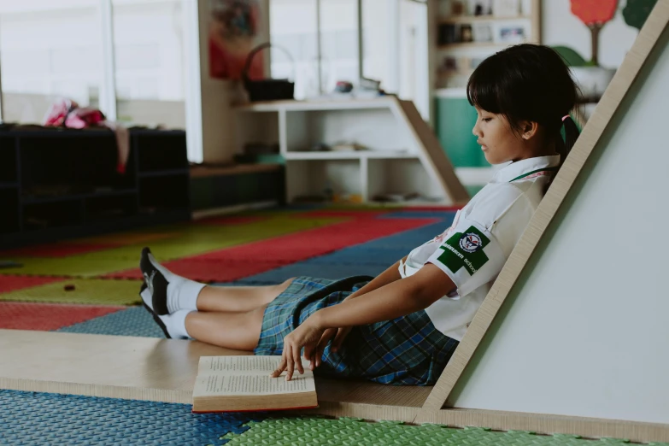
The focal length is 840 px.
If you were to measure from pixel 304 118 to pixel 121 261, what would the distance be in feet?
13.6

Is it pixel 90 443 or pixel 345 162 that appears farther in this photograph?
pixel 345 162

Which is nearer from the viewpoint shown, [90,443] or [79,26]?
[90,443]

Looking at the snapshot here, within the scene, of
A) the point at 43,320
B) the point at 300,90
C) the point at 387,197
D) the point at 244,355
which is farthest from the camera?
the point at 300,90

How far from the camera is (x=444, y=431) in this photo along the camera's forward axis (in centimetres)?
144

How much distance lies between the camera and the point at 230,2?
7.18 metres

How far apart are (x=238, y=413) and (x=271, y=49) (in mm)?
6980

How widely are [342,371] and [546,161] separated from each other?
1.92ft

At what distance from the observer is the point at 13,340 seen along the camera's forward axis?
85.4 inches

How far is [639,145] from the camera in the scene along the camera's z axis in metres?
1.35

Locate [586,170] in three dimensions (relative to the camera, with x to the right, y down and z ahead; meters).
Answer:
(0.42, -0.09, 1.39)

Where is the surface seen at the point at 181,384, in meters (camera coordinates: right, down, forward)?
(-0.31, 0.33, 1.70)

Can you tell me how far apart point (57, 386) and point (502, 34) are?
26.8 feet

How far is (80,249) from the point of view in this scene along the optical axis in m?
4.52

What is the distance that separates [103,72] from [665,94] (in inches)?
207

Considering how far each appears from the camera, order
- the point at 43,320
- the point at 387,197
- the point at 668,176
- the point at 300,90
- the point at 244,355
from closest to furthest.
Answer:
1. the point at 668,176
2. the point at 244,355
3. the point at 43,320
4. the point at 387,197
5. the point at 300,90

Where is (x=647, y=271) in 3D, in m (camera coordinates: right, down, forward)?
(0.51, 0.08, 1.36)

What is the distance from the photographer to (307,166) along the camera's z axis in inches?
311

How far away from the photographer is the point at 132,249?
4484 mm

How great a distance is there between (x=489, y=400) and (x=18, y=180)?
3.84 metres

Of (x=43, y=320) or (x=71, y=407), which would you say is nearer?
(x=71, y=407)

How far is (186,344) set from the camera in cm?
208

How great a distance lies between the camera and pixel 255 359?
70.1 inches
